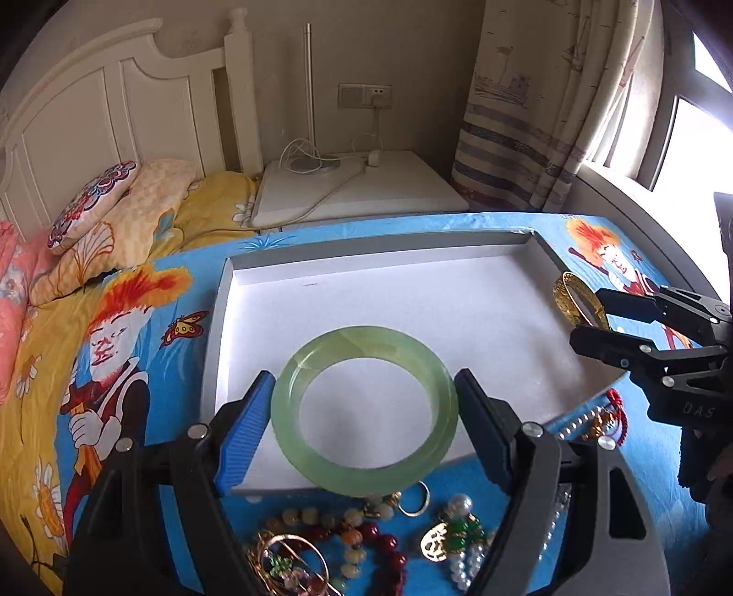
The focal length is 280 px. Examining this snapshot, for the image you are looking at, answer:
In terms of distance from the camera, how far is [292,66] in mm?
607

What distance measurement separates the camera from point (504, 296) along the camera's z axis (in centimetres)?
22.7

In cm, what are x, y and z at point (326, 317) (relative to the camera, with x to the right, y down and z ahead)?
(-2.8, 1.1, 20.6)

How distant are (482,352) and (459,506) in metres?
0.11

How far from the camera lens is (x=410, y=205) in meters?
0.63

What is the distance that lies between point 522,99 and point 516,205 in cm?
30.4

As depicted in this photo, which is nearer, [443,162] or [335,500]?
[335,500]

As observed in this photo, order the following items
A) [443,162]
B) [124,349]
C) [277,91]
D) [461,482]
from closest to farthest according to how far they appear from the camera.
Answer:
[461,482], [124,349], [277,91], [443,162]

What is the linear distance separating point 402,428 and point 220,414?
0.11 metres

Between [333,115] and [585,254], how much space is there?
0.81 meters

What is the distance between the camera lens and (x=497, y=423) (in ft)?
0.26

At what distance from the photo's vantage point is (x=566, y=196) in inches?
19.00

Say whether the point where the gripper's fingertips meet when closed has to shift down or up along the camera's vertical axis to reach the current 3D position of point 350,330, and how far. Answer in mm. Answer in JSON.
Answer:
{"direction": "up", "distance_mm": 22}

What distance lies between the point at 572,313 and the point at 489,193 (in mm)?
662

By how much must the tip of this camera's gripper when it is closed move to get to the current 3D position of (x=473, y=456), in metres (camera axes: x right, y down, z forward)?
(0.064, 0.057, 0.010)

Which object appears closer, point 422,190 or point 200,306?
point 200,306

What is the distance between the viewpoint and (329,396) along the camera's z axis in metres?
0.17

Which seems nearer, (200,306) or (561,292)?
(561,292)

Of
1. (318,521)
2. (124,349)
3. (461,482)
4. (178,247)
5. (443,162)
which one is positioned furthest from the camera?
(443,162)

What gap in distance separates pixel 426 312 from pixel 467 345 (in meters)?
0.04

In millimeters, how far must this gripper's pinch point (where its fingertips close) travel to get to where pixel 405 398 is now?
50

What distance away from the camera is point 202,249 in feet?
0.86

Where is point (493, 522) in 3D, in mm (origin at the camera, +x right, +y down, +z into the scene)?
(72, 124, 110)

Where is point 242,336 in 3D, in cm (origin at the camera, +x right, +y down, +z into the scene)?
(-8.8, 2.5, 18.9)

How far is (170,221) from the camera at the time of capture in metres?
0.58

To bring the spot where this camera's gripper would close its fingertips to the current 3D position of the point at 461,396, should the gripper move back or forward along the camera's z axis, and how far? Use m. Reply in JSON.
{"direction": "back", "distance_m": 0.026}

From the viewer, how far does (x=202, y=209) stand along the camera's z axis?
618 mm
